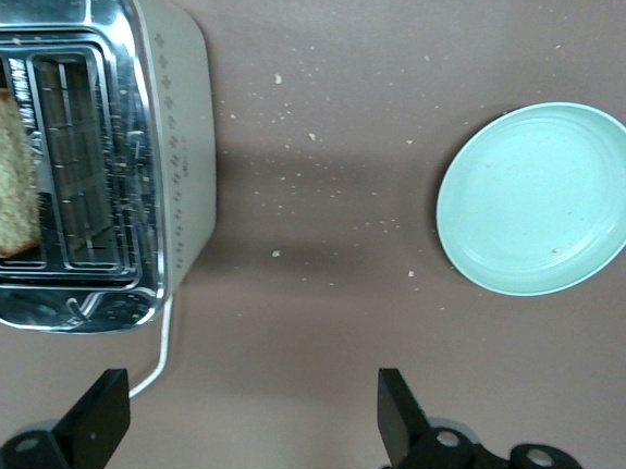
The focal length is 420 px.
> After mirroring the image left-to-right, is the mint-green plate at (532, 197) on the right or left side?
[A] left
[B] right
A
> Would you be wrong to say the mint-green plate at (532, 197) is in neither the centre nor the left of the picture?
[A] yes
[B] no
B
